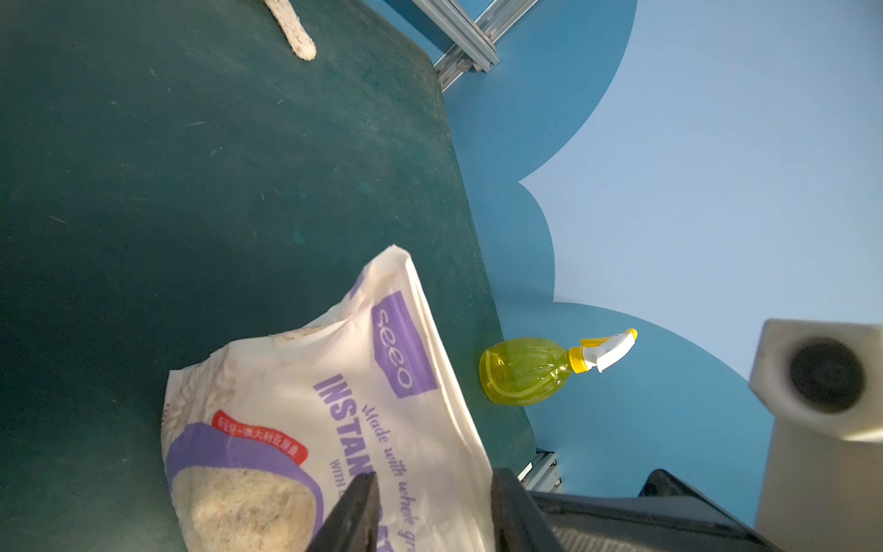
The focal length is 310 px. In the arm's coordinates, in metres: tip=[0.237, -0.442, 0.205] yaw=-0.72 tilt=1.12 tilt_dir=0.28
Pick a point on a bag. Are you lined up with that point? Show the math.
Bag: at (329, 401)
Where the gripper would land if it went straight down: (372, 464)
Offset right in the image ≈ -0.011 m
Offset up in the image ≈ 0.021 m
Image right, in the arm's axes = (cos(yaw), sin(yaw)) = (cos(-0.72), sin(-0.72)) = (0.752, -0.659)
Image up, in the arm's axes = (-sin(yaw), cos(yaw)) = (0.659, 0.752)
Move = offset right × image right + offset up × image up = -0.011 × (0.752, -0.659) + 0.021 × (0.659, 0.752) = (0.006, 0.023) m
New position = tip + move = (0.237, -0.442) + (0.006, 0.023) = (0.243, -0.419) m
Distance to move = √(0.006² + 0.023²) = 0.024 m
Lined up (within 0.02 m)? 0.024 ≥ 0.02, so no
